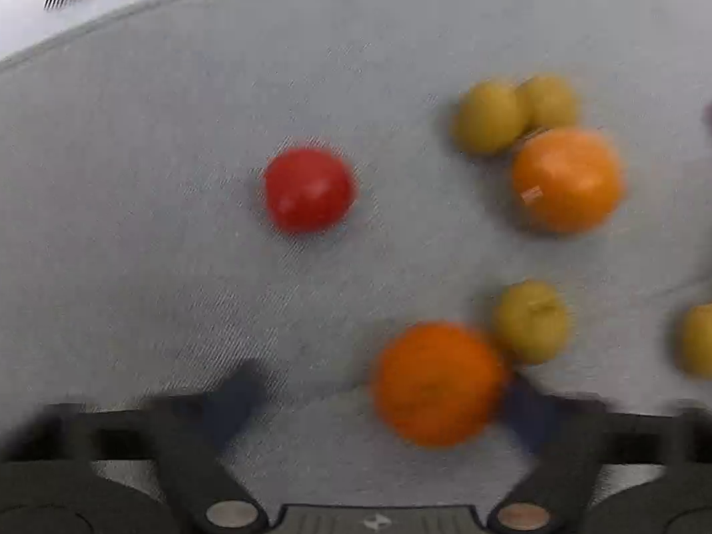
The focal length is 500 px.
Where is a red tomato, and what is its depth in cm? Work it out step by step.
Pixel: (309, 189)
Endpoints: (264, 195), (356, 183)
Size in the image = √((356 − 264)² + (195 − 183)²) = 93 px
Actual size ≈ 3.0 cm
Distance = focal length × actual size / size in the image = 500 × 3.0 / 93 = 16.1 cm
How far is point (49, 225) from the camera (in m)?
0.167
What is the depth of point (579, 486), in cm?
6.6
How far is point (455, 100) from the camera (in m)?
0.187
